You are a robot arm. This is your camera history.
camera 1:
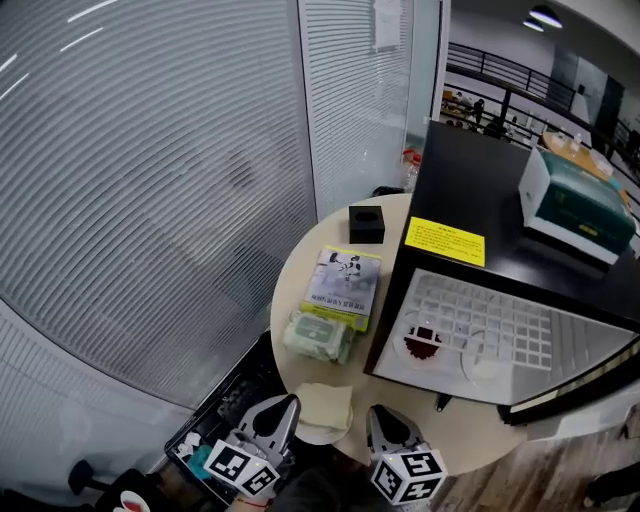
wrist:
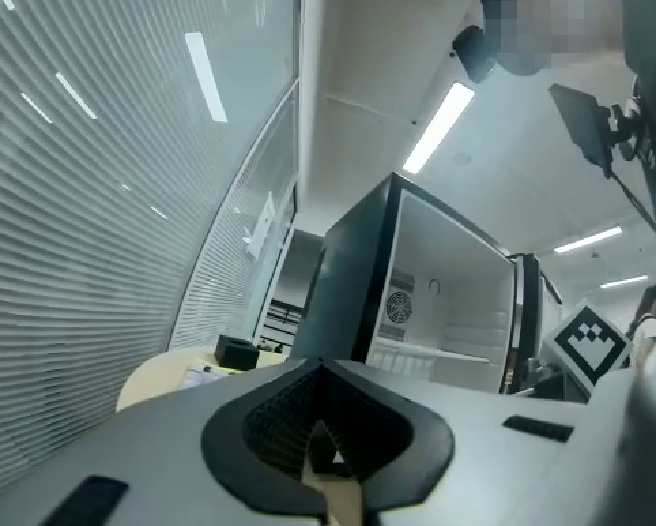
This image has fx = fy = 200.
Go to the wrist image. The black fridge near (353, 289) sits 31.6 centimeters from the camera.
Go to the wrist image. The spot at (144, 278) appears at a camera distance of 52.3 centimeters.
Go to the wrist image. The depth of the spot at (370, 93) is 214.0 centimeters.
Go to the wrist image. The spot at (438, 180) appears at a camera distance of 297.1 centimeters.
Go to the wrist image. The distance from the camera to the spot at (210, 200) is 78.6 centimeters.
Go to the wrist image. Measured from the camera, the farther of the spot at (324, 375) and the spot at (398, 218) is the spot at (398, 218).
